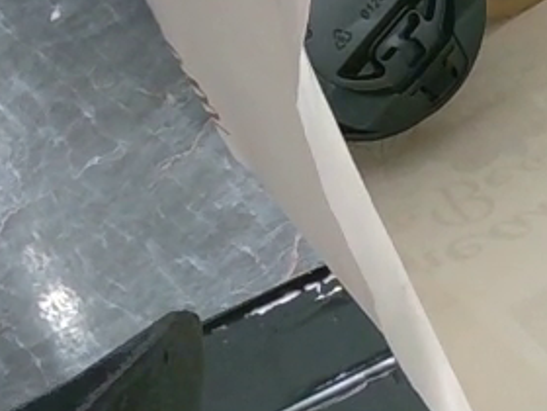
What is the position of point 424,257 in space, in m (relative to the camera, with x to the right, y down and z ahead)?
(0.043, 0.015, 0.235)

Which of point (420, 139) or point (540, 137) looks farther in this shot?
point (420, 139)

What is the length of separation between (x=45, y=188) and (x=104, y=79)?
5.5 centimetres

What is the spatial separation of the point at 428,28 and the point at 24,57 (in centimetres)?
17.8

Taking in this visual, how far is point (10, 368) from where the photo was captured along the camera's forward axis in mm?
415

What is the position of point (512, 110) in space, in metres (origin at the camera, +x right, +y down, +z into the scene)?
(0.082, -0.033, 0.283)

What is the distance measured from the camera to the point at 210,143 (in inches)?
15.82

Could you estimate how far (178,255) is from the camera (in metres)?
0.417

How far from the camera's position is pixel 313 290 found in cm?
44.0

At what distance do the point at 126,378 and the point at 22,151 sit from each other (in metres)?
0.291

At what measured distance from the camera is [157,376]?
4.71 inches

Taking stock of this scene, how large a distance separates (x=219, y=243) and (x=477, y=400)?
0.251m

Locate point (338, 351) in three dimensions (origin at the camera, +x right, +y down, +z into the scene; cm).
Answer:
(3.6, 7.8, 45.4)

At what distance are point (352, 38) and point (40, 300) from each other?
0.208 m

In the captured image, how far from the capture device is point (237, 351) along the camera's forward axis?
0.439 metres

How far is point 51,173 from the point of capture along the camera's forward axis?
389 mm

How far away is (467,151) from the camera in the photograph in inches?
10.85

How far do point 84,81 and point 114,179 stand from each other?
0.046 metres

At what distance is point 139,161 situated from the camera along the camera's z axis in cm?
39.7
